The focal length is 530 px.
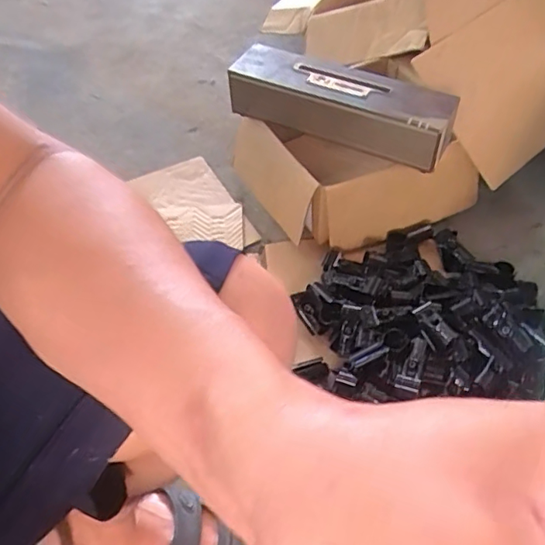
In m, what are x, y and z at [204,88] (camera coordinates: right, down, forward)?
(-0.175, -0.475, 1.375)

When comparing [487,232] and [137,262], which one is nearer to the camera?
[137,262]

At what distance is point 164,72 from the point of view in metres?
1.435

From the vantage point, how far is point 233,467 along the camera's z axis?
0.498 feet

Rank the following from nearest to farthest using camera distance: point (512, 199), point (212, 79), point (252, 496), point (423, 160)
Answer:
point (252, 496), point (423, 160), point (512, 199), point (212, 79)

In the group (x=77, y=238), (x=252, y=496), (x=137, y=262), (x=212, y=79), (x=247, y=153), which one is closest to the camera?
(x=252, y=496)

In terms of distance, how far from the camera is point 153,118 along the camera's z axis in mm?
1316

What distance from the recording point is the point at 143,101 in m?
1.370

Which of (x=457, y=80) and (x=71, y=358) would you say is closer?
(x=71, y=358)

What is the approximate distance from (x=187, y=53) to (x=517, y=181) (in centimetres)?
98.3

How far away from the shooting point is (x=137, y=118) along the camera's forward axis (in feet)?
4.343

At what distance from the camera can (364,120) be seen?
2.857 feet

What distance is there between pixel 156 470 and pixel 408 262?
58.3cm

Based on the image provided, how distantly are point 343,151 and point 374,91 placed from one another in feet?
0.389

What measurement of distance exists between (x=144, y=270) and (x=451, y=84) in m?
0.915

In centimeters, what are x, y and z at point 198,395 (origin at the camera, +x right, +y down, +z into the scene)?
(-2.4, 4.0, 17.4)

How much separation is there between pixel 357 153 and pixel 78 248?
0.740 m

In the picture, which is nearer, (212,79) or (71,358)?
(71,358)

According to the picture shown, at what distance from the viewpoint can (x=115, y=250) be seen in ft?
0.812

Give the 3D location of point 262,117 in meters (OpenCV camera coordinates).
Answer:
(-0.018, -0.287, 0.981)

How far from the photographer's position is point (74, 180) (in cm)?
29.1

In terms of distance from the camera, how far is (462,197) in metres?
0.938

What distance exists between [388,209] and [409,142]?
0.128m
